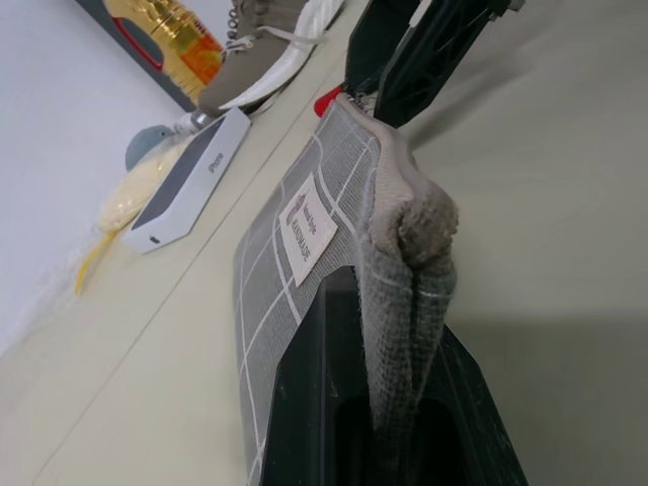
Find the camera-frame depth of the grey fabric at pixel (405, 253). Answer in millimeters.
59 millimeters
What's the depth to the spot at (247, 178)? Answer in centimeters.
35 centimeters
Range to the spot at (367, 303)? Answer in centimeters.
6 centimeters
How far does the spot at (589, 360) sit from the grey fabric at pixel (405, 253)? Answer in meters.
0.07 meters
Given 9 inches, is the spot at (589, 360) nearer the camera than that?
yes
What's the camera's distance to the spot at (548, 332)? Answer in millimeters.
106 millimeters
